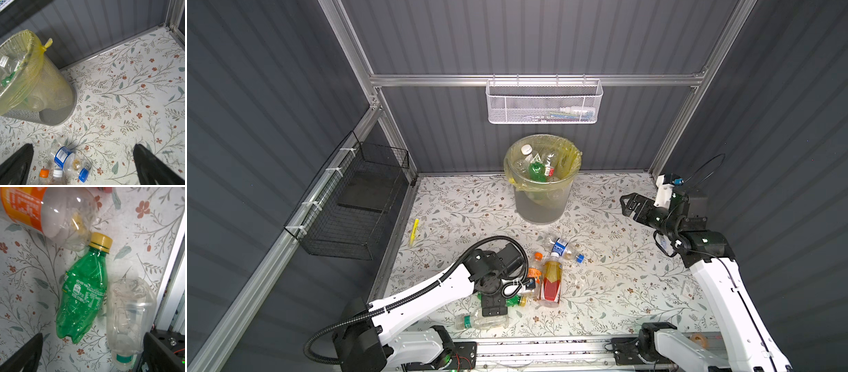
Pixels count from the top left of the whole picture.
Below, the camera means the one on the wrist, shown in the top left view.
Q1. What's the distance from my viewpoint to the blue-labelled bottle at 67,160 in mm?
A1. The camera is separated from the blue-labelled bottle at 67,160 by 327 mm.

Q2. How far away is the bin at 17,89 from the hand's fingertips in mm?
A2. Distance from the fingertips to the bin at 17,89: 213 mm.

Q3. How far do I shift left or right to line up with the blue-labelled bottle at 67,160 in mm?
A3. The left/right displacement of the blue-labelled bottle at 67,160 relative to the tool tip is 54 mm left.

